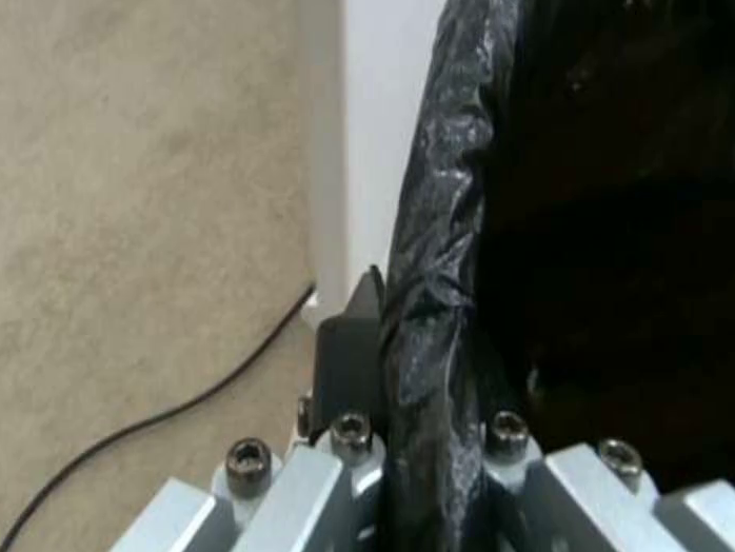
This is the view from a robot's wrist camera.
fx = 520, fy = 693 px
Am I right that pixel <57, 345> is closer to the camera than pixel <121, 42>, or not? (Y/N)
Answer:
Y
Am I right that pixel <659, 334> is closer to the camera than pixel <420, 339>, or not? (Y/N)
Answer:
N
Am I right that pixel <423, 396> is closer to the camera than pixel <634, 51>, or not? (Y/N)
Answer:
Y
